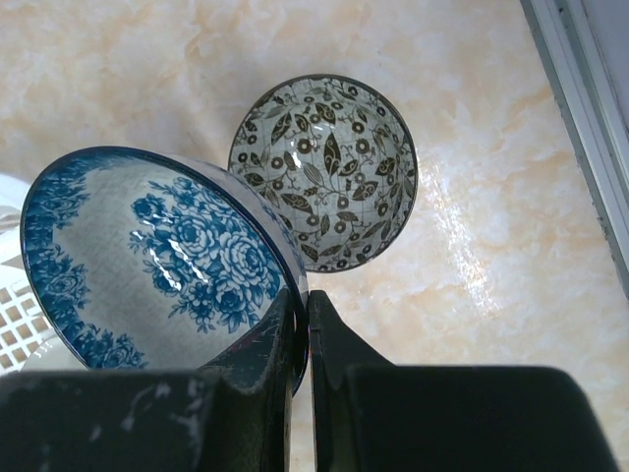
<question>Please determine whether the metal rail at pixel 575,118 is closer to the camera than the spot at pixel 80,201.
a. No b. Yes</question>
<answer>a</answer>
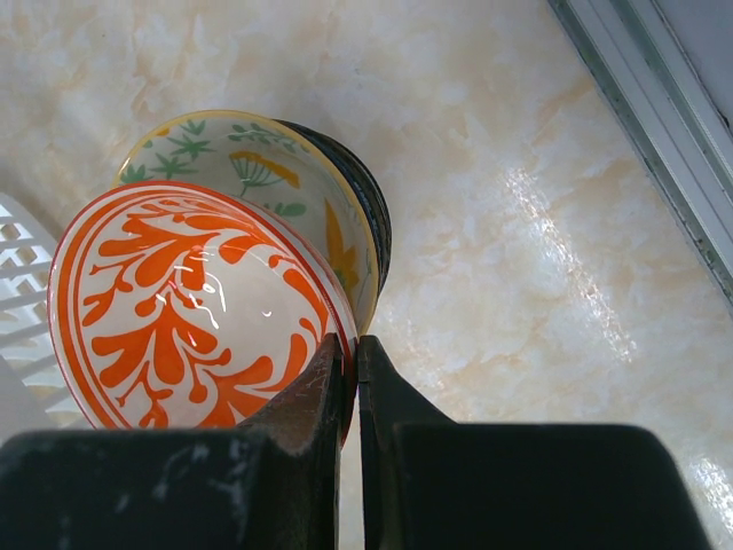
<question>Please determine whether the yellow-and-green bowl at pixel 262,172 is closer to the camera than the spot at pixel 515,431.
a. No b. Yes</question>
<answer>a</answer>
